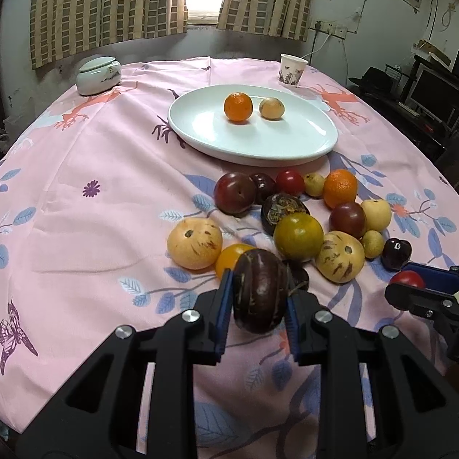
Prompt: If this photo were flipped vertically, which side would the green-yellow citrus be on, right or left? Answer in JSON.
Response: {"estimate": "right"}

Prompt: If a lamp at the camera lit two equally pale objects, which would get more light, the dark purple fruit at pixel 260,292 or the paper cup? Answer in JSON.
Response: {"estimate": "the dark purple fruit"}

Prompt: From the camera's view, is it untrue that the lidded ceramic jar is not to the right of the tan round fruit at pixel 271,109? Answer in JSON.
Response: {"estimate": "no"}

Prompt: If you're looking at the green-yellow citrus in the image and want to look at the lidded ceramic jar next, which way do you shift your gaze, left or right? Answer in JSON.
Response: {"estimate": "left"}

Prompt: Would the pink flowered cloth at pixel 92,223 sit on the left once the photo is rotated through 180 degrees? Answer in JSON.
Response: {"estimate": "no"}

